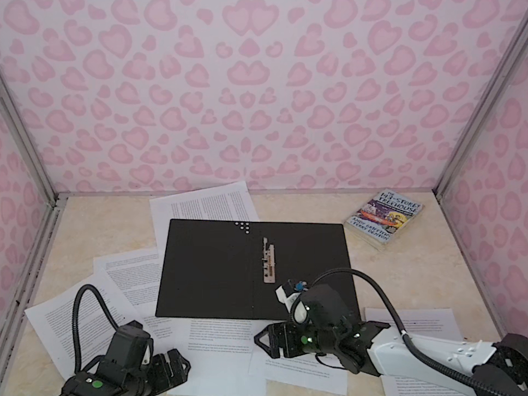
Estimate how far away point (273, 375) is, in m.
0.89
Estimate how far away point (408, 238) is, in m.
1.12
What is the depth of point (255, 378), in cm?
87.6
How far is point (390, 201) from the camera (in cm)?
118.5
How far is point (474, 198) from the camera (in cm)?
112.9
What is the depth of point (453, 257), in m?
1.08
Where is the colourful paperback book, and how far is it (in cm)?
(384, 215), 114.7 cm
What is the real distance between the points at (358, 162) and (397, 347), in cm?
71.7
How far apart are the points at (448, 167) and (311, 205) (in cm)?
41.3
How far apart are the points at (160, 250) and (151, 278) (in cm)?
8.7
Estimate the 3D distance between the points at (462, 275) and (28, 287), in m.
1.12
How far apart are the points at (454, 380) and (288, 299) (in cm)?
38.8
